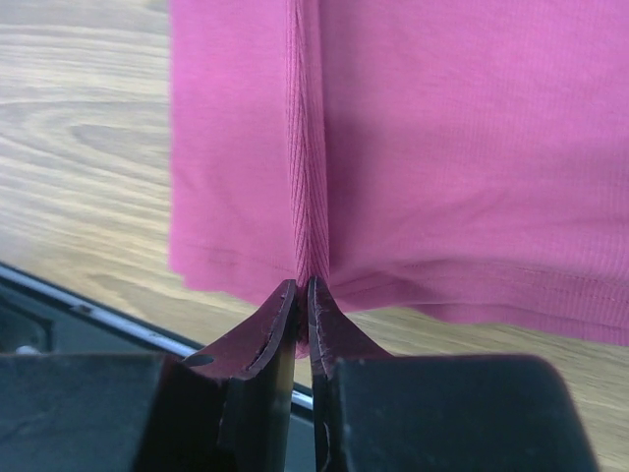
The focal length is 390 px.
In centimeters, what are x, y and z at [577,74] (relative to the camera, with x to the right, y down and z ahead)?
(8.8, -5.6, 13.0)

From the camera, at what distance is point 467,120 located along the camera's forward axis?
14.6 cm

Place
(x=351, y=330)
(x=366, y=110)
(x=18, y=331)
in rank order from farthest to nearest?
1. (x=18, y=331)
2. (x=366, y=110)
3. (x=351, y=330)

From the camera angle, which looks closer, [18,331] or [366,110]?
[366,110]

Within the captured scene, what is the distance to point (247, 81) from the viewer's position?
0.179 m

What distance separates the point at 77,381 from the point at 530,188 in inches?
5.97

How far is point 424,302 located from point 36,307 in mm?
284

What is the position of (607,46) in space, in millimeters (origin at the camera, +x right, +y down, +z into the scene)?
(95, -62, 125)

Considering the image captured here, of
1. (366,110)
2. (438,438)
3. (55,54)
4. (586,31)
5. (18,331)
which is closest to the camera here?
(438,438)

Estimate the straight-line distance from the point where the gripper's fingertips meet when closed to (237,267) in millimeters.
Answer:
67

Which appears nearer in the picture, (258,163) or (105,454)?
(105,454)

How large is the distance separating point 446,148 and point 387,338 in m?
0.093

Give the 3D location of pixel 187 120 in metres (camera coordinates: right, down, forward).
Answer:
(-0.066, -0.060, 0.197)

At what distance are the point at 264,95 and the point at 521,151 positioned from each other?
0.363ft

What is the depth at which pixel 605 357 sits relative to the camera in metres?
0.146

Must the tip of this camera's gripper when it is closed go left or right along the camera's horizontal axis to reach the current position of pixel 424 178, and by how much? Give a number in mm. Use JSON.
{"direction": "right", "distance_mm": 49}

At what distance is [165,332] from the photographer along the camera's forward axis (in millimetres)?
243

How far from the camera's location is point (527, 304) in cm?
15.1

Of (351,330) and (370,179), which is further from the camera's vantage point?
(370,179)

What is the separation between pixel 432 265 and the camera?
6.39 inches

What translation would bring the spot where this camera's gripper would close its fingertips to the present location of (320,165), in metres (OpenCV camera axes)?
(0.007, -0.050, 0.016)

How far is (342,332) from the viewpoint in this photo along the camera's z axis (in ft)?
0.302

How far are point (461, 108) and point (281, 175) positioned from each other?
0.082 m

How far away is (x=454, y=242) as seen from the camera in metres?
0.155

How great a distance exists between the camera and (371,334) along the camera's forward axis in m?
0.090

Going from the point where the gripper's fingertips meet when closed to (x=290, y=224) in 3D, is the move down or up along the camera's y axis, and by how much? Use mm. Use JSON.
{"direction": "up", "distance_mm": 26}

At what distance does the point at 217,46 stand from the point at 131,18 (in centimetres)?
5.5
